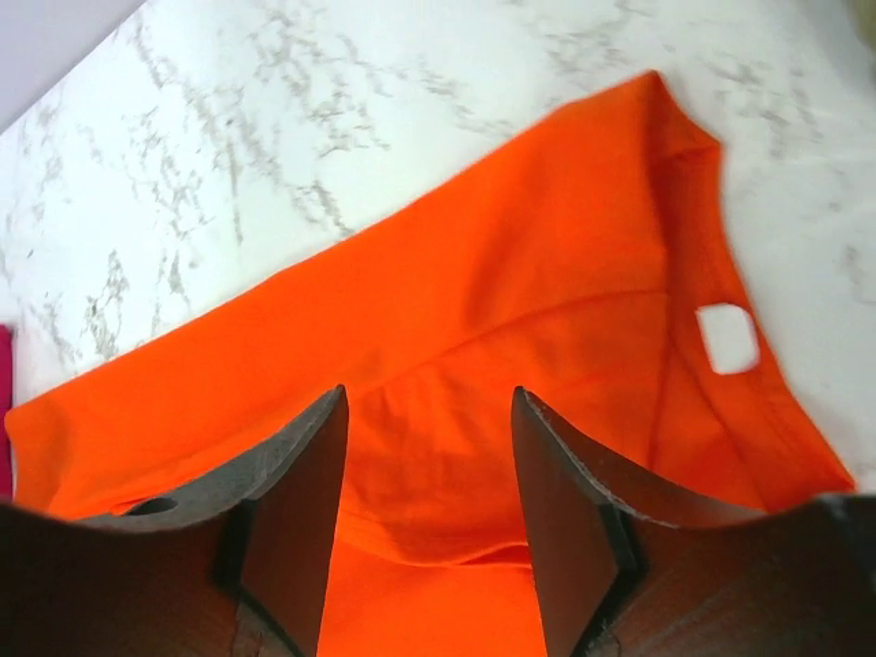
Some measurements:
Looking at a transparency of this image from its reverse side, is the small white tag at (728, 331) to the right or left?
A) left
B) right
A
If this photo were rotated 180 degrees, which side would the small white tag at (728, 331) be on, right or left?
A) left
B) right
A
